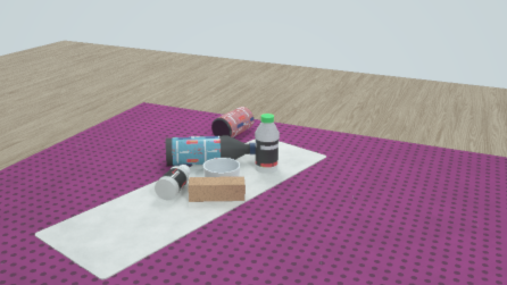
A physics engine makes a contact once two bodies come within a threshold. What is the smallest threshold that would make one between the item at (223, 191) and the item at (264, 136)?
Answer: 10.8 cm.
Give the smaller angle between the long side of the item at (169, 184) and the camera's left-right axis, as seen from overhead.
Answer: 74°.
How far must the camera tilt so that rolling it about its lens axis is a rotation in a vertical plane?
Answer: 22°.
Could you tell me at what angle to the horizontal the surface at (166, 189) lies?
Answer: 89°.
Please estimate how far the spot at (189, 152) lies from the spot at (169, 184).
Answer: 16.0 cm.
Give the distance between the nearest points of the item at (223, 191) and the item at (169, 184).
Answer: 1.1 cm.
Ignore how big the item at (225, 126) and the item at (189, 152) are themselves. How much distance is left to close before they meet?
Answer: 9.4 cm.
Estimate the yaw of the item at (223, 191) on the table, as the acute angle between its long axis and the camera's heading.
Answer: 86°.
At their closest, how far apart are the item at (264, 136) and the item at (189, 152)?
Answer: 1.1 cm.
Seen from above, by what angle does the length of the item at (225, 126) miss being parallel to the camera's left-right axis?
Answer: 59°.
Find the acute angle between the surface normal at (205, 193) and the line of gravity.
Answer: 90°.
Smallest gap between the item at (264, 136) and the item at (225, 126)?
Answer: 15.8 cm.
